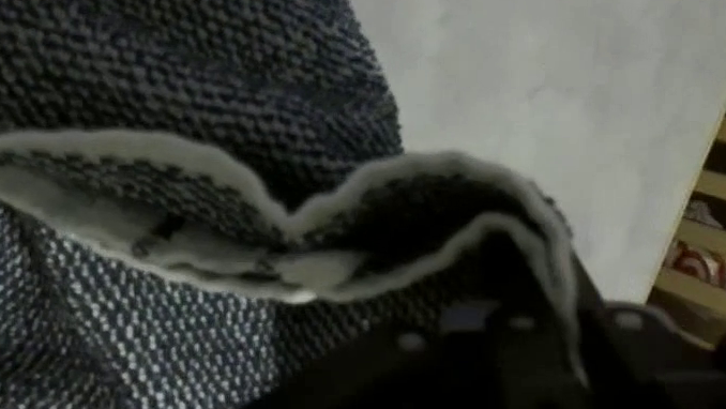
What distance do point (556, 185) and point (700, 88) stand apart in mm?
148

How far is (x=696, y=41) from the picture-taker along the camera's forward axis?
467 millimetres

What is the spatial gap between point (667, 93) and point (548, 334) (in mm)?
383

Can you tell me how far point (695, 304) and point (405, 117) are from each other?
2.645 feet

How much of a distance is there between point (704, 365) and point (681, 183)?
42.2cm

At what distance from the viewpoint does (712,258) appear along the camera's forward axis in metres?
0.988

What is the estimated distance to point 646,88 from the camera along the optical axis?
1.463 feet

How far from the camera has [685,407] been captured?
9.6cm

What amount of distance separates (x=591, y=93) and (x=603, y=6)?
4.5cm

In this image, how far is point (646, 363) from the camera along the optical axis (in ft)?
0.371

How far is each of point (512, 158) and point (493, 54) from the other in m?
0.056

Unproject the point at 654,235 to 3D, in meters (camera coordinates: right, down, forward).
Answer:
(0.187, 0.020, 0.496)

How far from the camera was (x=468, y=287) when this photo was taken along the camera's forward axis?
148 millimetres

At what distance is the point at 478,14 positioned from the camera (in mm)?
340

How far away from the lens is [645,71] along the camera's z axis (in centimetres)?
43.9

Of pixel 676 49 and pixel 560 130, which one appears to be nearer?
pixel 560 130

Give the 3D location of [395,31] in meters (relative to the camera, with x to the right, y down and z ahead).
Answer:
(0.013, -0.069, 0.313)

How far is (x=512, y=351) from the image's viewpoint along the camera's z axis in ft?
0.382

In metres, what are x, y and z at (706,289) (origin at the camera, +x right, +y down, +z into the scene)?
(0.432, 0.107, 0.973)

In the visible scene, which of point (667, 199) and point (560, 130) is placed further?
point (667, 199)
